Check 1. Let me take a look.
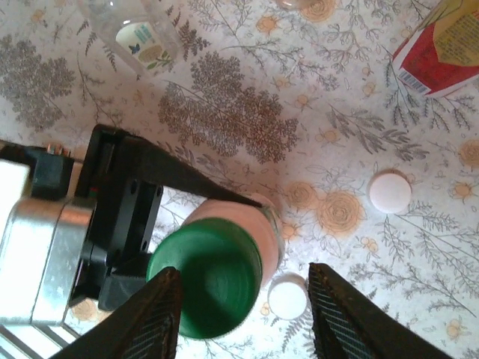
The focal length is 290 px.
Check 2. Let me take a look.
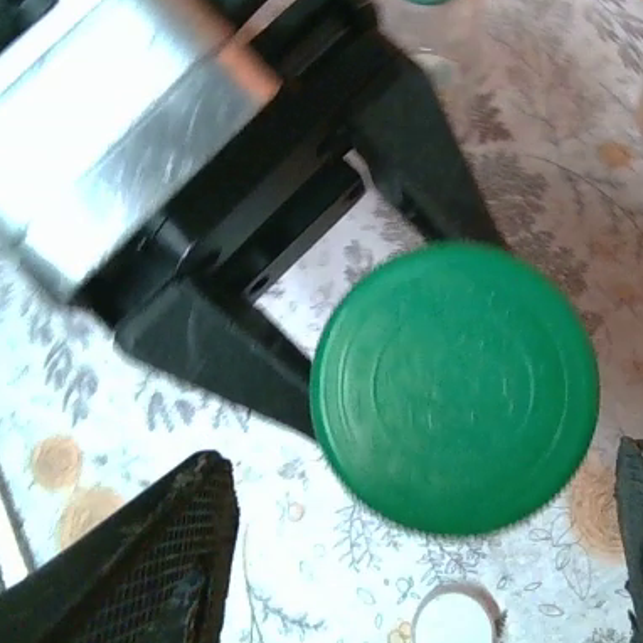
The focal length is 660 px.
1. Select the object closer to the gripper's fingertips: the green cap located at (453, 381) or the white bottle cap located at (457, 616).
the green cap
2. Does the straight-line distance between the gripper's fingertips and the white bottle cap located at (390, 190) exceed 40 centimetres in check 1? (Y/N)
N
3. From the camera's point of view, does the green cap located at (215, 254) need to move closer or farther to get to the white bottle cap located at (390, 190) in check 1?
farther
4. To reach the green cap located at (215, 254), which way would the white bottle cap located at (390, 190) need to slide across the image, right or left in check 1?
left
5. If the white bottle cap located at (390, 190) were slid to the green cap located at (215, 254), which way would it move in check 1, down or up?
down
